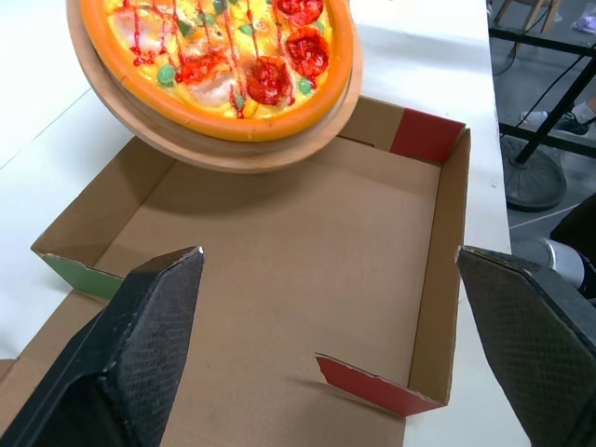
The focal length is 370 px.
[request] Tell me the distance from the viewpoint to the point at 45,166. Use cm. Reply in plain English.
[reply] The z-distance from the camera to the point at 45,166 is 30.4 centimetres.
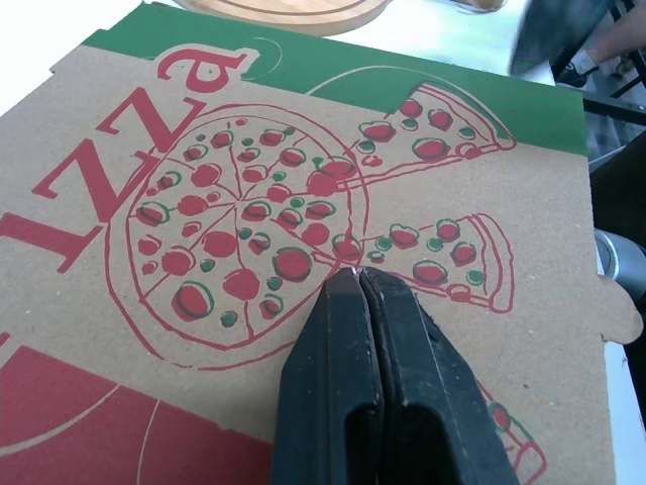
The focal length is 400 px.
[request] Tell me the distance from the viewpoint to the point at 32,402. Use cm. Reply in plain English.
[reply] The z-distance from the camera to the point at 32,402 is 8.6 centimetres.
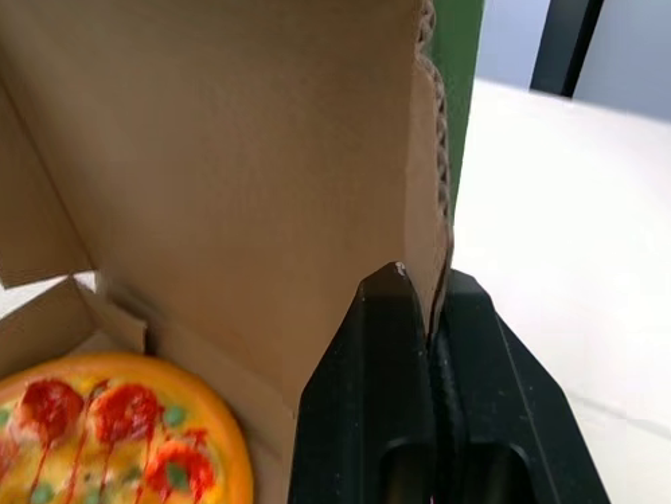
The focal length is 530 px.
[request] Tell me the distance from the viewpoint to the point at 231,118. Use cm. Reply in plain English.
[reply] The z-distance from the camera to the point at 231,118 is 13.9 centimetres.
